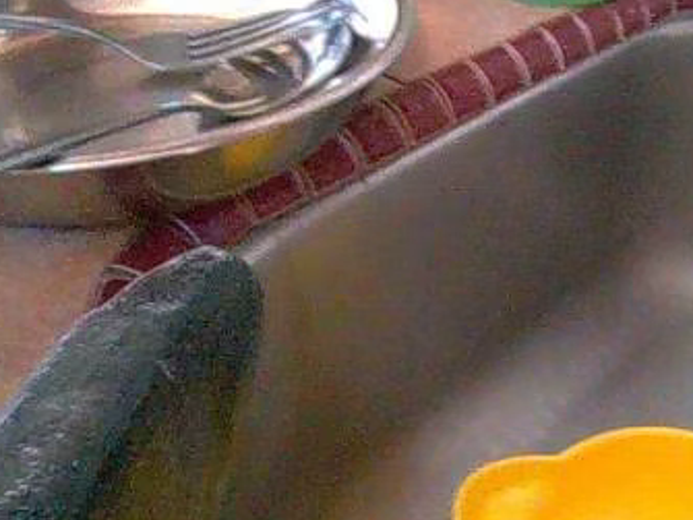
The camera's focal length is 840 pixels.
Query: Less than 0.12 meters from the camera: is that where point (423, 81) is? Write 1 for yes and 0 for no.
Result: 0
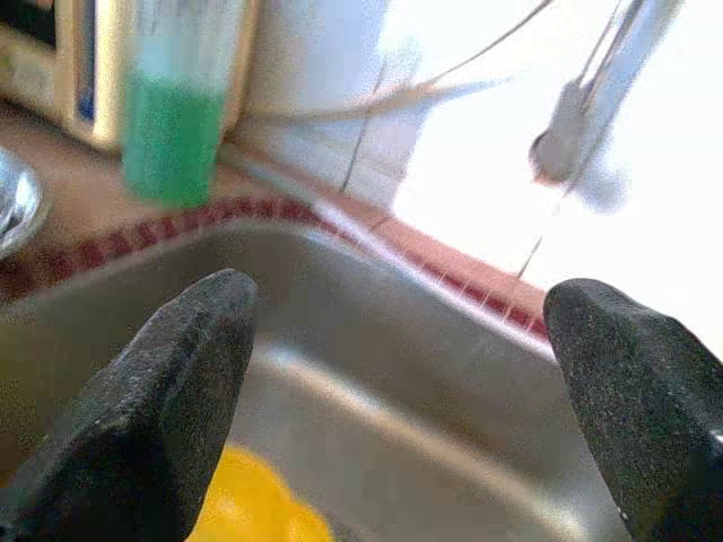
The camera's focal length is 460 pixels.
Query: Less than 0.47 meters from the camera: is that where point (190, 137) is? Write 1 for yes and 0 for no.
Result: 1
